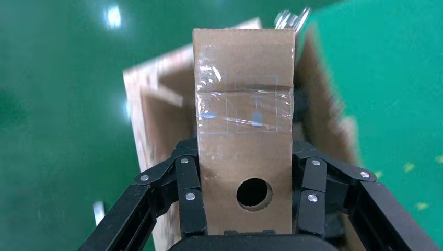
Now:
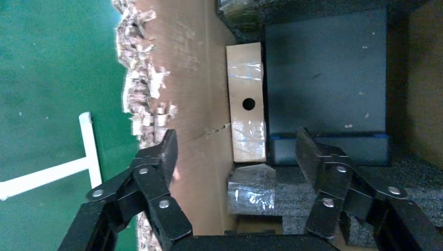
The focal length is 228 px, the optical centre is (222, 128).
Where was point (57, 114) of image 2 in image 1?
[95, 207]
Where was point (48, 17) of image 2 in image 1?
[91, 146]
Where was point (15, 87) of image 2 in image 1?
[66, 192]
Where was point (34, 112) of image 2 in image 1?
[78, 208]
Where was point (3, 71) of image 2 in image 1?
[59, 183]
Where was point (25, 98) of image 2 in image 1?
[72, 199]
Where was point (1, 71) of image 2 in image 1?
[58, 183]
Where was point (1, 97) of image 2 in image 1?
[56, 200]
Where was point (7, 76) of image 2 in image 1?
[61, 185]
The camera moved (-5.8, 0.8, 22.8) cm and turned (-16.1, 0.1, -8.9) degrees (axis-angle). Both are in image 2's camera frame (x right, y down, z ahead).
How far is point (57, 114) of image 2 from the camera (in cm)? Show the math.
Match in image 1: (95, 207)
Lens distortion: small
Without the rotation = (95, 207) rotated by (16.1, -0.1, 8.9) degrees = (95, 121)
Parallax in x = 95 - 57 = 38 px
Pixels from centre = 95 - 222 = -127 px
Depth = (focal length · move right - pixels from centre · move ahead) / parallax = (228 · (-5.8) - (-127) · 22.8) / 38 = (-1322.4 - (-2895.6)) / 38 = 1573.2 / 38 = 41.4 cm
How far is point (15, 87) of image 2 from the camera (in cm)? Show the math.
Match in image 1: (66, 192)
Lens distortion: small
Without the rotation = (66, 192) rotated by (16.1, -0.1, 8.9) degrees = (66, 103)
Parallax in x = 66 - 15 = 51 px
Pixels from centre = 66 - 222 = -156 px
Depth = (focal length · move right - pixels from centre · move ahead) / parallax = (228 · (-5.8) - (-156) · 22.8) / 51 = (-1322.4 - (-3556.8)) / 51 = 2234.4 / 51 = 43.8 cm
